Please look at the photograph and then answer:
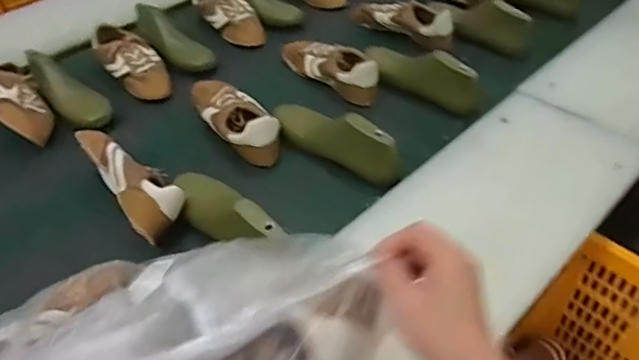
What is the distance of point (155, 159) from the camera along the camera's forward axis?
2.923ft

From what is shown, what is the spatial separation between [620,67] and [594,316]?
45.2cm

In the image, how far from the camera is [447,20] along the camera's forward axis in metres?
1.095

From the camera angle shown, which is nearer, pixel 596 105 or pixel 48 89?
pixel 596 105

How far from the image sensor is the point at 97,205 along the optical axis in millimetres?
782

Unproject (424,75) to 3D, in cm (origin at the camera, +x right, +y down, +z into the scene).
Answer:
(20.8, -20.6, 101.4)

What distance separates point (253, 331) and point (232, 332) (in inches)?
0.56

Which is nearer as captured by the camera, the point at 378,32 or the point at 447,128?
the point at 447,128

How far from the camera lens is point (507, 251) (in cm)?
69.0

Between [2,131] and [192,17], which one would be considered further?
[192,17]

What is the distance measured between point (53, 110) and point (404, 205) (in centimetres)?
70.4

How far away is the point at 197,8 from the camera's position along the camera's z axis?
1.288 m

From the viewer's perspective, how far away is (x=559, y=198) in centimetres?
73.8

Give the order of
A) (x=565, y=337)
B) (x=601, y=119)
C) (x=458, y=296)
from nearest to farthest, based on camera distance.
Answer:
(x=458, y=296) → (x=601, y=119) → (x=565, y=337)

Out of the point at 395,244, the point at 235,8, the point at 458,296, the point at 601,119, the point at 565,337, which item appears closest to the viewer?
the point at 458,296

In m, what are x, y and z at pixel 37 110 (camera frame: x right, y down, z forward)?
(-0.542, -0.134, 0.986)

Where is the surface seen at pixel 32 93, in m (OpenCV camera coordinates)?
(-0.556, -0.168, 0.994)

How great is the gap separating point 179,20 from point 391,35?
507 mm

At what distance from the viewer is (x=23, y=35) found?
128.4 cm

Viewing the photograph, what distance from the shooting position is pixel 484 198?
0.746 meters

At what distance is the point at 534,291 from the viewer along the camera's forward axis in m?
0.664

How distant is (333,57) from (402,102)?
16.7 centimetres

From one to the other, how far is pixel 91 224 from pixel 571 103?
2.658 ft
